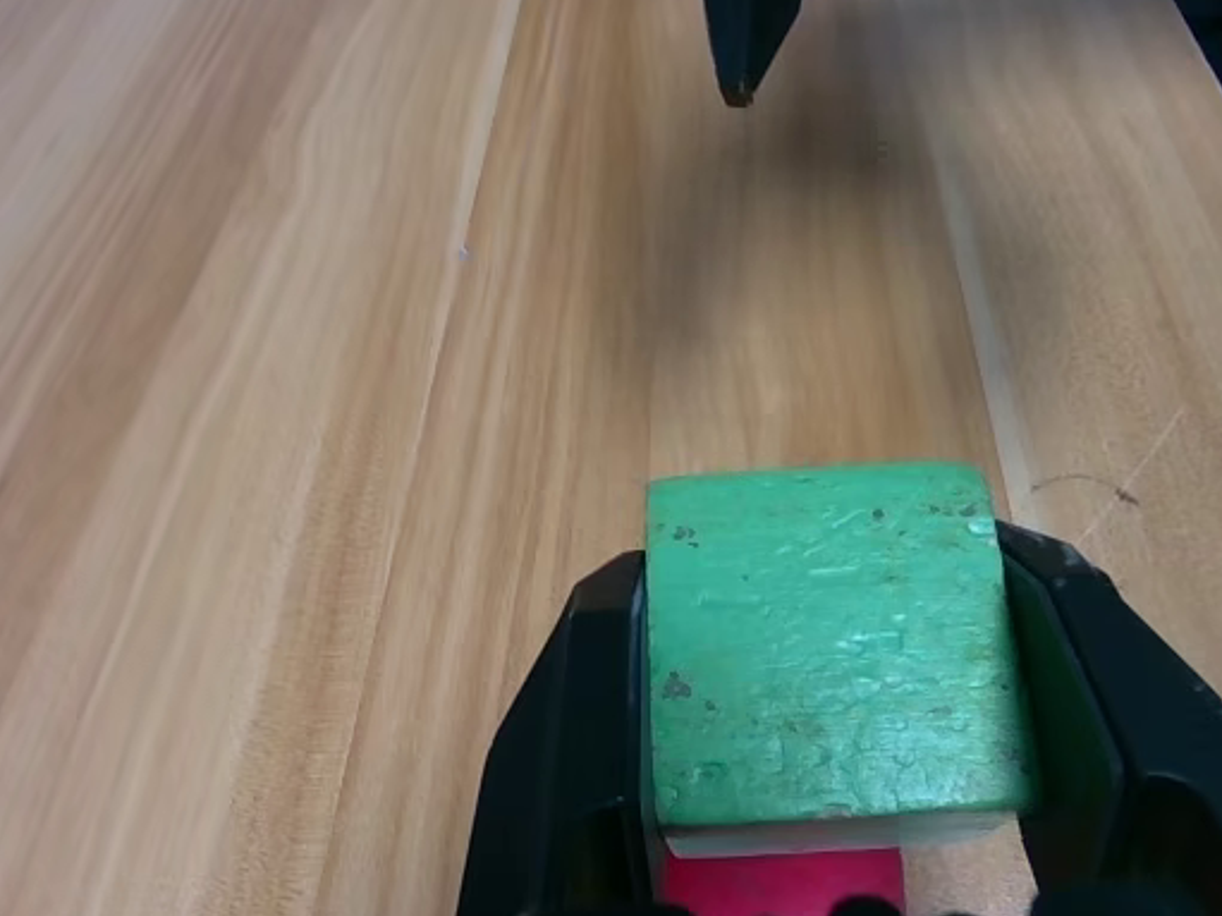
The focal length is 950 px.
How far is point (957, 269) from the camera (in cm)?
25.0
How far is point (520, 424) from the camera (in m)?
0.235
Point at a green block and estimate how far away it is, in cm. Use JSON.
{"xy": [833, 644], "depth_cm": 10.8}
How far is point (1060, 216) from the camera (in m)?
0.257
